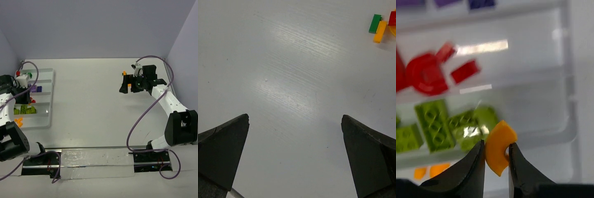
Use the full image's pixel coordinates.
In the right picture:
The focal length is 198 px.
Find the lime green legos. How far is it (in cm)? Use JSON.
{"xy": [435, 129], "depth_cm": 23.8}
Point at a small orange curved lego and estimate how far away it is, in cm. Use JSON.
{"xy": [499, 146], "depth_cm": 13.1}
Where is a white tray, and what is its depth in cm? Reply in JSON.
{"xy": [570, 106], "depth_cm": 25.7}
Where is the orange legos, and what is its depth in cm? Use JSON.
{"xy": [419, 173], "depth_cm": 26.6}
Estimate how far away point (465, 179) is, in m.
0.080
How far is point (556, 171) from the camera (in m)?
0.285
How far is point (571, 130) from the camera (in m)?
0.265
